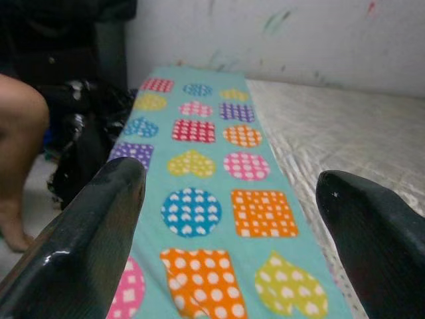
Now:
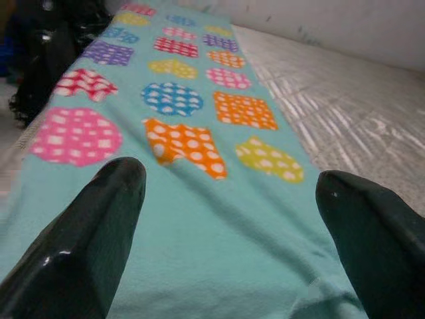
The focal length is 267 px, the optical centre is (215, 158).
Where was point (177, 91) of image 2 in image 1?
[196, 199]
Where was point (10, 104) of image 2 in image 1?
[49, 184]
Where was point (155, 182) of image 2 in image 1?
out of view
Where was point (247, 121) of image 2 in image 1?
[266, 229]
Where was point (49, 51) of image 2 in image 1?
[80, 148]
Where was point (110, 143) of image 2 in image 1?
[134, 295]
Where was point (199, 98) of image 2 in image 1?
[218, 205]
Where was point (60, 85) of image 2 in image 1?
hidden
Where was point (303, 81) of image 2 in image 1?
[324, 148]
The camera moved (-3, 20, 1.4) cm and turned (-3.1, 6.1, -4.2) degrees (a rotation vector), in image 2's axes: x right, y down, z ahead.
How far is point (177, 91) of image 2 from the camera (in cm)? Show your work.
Match in image 1: (196, 199)
Lens distortion: small
With the camera's turn undone = (196, 199) rotated by (3.1, -6.1, 4.2) degrees = (165, 182)
Shift in y = 182 - 91 = 91 px
Pixels from centre = 182 - 158 = 24 px
Depth = (focal length * move down - pixels from centre * move ahead) / shift = (267 * 20 - 24 * 1.4) / 91 = (5340 - 33.6) / 91 = 5306.4 / 91 = 58.3 cm
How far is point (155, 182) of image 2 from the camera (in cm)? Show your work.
Match in image 1: out of view, so can't triangulate
Depth by eye ≈ 35.2 cm
